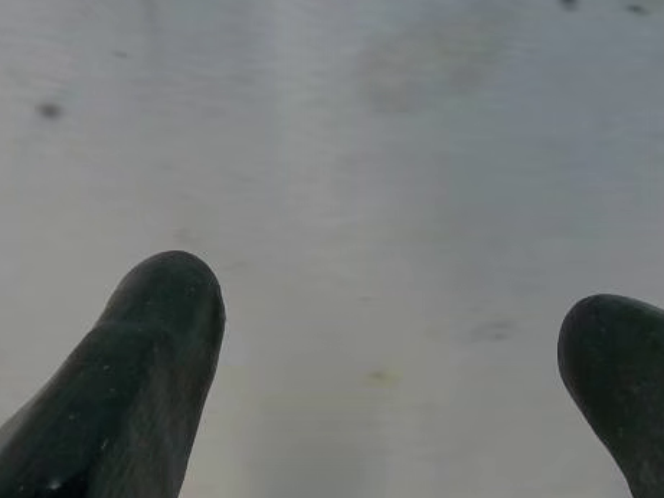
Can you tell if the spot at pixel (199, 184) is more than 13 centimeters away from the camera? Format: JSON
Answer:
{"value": true}
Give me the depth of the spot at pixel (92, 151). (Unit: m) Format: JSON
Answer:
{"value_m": 0.274}
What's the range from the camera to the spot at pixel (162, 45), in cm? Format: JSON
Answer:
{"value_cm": 25.4}
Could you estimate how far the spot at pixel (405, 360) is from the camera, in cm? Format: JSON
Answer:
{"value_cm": 34.4}
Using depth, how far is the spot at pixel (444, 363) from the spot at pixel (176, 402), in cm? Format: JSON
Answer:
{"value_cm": 28.8}
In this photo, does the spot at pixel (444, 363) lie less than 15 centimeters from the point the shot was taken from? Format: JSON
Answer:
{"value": false}
